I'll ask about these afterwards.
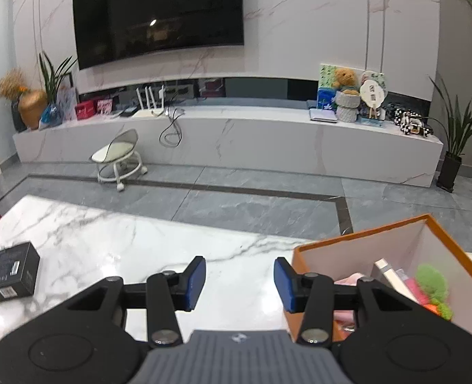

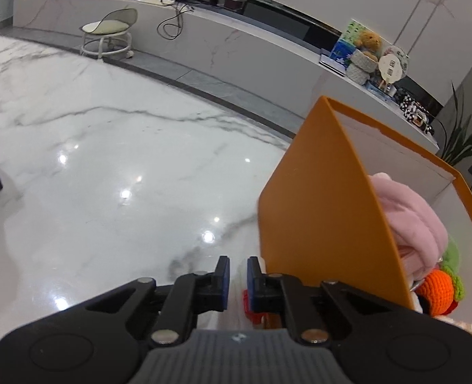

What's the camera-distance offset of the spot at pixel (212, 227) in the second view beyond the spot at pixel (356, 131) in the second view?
1 inch.
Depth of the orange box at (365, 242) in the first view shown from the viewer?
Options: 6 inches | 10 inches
10 inches
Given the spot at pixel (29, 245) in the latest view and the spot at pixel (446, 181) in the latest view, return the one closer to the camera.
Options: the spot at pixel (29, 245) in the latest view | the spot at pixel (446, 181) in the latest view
the spot at pixel (29, 245) in the latest view
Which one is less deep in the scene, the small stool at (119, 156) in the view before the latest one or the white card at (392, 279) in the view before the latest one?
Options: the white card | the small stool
the white card
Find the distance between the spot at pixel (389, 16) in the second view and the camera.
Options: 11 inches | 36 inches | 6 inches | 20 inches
36 inches
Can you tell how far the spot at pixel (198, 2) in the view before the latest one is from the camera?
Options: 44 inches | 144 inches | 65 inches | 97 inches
44 inches
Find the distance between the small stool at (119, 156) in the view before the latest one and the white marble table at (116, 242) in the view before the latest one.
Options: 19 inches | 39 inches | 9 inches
39 inches
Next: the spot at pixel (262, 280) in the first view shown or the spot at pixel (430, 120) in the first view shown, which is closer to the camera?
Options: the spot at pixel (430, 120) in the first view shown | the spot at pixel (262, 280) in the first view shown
the spot at pixel (262, 280) in the first view shown
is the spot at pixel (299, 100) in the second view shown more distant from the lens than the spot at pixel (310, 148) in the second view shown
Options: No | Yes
Yes
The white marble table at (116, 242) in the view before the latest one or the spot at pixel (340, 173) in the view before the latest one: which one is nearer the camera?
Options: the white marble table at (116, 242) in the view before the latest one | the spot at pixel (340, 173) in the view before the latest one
the white marble table at (116, 242) in the view before the latest one
